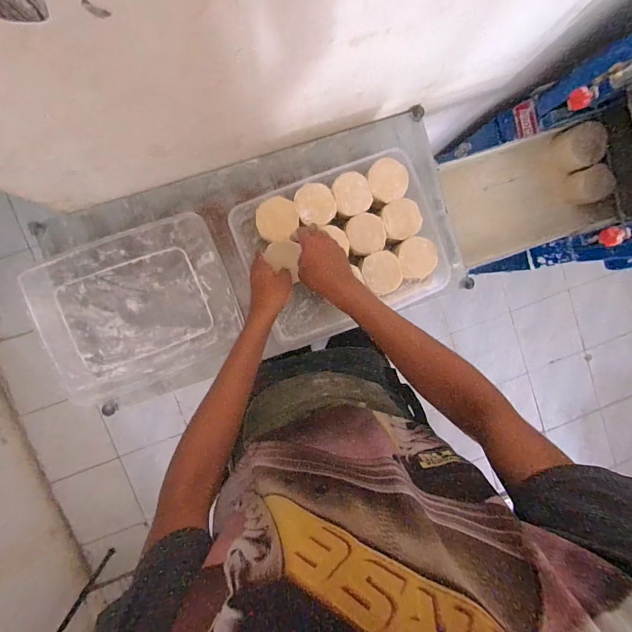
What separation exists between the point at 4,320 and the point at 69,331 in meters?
1.11

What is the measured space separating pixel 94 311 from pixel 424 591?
67.4 cm

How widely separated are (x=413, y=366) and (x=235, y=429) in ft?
0.82

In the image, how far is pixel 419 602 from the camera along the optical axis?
222 mm

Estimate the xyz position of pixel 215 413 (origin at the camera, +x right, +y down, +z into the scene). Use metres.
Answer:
(-0.130, 0.126, 0.459)

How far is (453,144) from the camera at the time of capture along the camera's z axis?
3.397 feet

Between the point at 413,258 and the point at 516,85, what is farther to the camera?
the point at 516,85

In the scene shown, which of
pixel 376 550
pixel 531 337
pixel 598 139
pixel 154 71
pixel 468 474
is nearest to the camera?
pixel 376 550

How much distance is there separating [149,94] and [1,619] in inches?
59.37

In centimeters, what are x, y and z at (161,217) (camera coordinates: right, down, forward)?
(-29.9, -19.1, 68.6)

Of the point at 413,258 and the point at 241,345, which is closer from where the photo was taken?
the point at 241,345

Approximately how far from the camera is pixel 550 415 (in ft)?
5.44

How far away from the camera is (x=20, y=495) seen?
1.26 meters

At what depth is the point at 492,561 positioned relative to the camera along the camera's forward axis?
9.46 inches

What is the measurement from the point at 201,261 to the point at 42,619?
4.557 feet

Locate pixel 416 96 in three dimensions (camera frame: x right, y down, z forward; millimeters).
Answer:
(195, -429, 693)

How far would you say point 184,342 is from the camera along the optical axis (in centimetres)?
69.6

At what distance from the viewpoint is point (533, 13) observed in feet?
1.84

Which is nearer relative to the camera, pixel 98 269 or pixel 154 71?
pixel 154 71

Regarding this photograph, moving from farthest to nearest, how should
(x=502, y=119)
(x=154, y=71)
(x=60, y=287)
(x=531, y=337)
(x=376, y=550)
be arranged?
1. (x=531, y=337)
2. (x=502, y=119)
3. (x=60, y=287)
4. (x=154, y=71)
5. (x=376, y=550)

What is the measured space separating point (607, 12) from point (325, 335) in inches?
28.73

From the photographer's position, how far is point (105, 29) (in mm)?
313

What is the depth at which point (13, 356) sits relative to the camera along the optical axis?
1409mm
